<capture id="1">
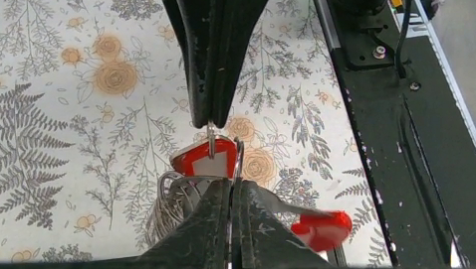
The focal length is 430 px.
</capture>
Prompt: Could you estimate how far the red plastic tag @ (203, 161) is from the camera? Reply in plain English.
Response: About 16.1 centimeters from the camera.

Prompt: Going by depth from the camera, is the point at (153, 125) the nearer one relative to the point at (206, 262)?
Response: No.

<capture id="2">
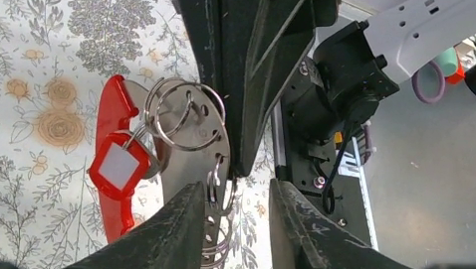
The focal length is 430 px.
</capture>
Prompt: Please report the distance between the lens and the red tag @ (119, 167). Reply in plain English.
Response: 18.9 centimeters.

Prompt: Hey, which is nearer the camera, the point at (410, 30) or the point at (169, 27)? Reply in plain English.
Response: The closer one is the point at (410, 30).

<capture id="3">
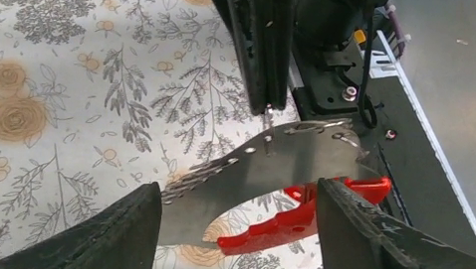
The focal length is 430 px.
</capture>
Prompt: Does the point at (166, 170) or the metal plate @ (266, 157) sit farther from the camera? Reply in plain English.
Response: The more distant is the point at (166, 170).

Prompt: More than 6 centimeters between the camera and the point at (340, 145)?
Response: Yes.

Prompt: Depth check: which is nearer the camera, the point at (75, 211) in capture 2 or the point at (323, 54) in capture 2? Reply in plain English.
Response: The point at (75, 211) in capture 2 sits closer.

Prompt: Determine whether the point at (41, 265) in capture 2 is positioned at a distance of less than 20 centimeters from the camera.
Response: No.

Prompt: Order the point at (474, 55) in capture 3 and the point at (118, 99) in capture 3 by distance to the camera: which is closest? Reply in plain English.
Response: The point at (118, 99) in capture 3 is closer to the camera.

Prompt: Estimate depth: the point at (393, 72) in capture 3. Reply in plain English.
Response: Estimated at 44.3 centimeters.

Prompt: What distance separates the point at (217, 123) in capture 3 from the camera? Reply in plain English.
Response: Around 36.9 centimeters.

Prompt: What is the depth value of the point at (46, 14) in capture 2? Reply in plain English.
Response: Somewhere near 46.6 centimeters.

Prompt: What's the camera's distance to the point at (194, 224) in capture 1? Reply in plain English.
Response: Estimated at 9.9 centimeters.

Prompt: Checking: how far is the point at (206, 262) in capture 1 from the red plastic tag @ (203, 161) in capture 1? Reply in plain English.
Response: Around 8.6 centimeters.

